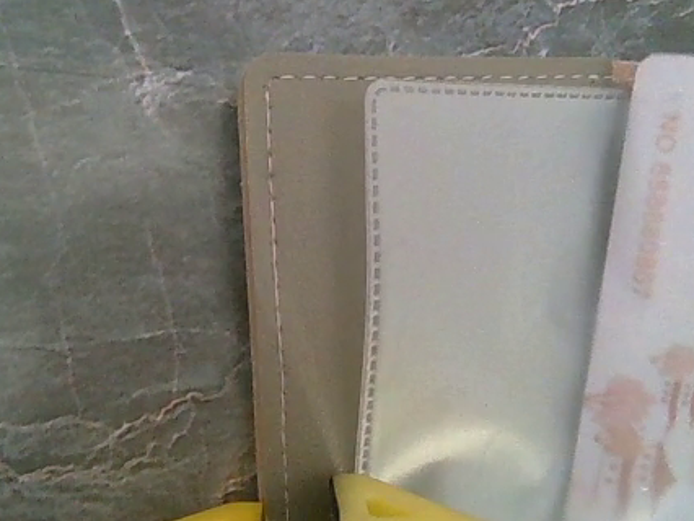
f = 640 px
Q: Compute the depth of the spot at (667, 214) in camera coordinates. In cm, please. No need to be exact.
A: 10
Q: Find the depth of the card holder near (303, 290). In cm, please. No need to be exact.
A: 9
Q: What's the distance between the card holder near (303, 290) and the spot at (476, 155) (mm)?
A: 32
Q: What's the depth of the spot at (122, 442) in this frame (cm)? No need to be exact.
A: 9
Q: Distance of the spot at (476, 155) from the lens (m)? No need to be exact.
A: 0.10
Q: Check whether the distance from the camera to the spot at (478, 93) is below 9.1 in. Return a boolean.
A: True
